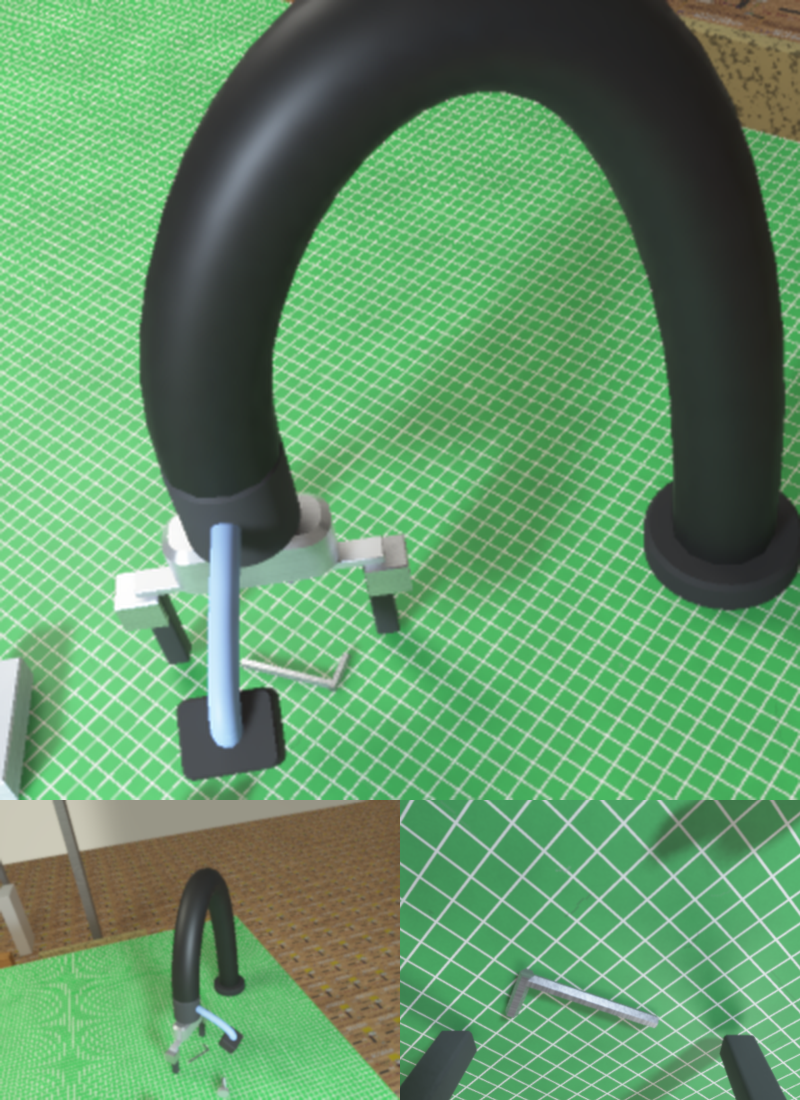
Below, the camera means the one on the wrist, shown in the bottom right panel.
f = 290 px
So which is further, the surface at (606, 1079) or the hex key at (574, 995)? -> the surface at (606, 1079)
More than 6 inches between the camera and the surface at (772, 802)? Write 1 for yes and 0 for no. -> 0
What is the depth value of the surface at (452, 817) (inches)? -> 3.3 inches
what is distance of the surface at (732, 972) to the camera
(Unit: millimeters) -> 110 millimeters
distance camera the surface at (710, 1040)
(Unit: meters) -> 0.133 meters
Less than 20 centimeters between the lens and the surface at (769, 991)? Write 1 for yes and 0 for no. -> 1
